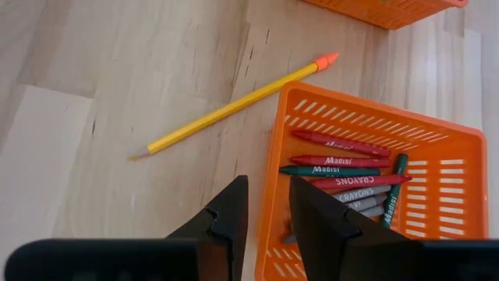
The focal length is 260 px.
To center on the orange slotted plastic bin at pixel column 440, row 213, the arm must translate right.
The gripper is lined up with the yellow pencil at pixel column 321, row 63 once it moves 5.0 centimeters right and 4.3 centimeters up.
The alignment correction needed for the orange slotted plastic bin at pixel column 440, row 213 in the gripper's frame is 13.4 centimeters right and 6.0 centimeters down.
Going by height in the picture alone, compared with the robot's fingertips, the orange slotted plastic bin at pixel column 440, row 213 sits lower.
